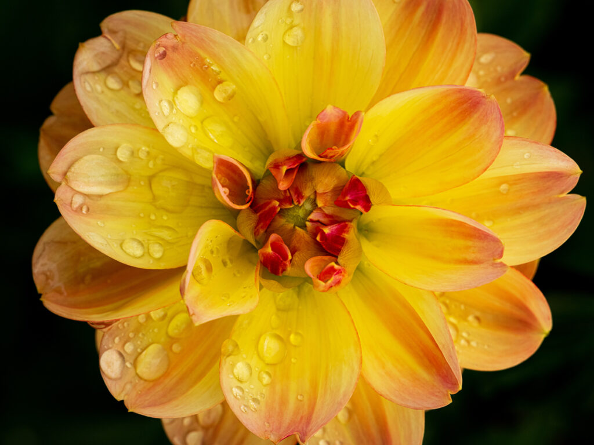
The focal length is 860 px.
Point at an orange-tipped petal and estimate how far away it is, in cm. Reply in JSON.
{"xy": [133, 195], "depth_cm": 11.8}
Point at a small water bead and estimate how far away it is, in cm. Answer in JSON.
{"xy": [152, 363], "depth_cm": 12.2}
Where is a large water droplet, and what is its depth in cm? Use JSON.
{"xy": [96, 175], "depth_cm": 11.5}
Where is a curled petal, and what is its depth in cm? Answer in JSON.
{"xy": [331, 134], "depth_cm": 11.7}
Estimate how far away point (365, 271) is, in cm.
12.6
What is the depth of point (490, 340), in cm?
12.7
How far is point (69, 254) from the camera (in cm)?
12.8
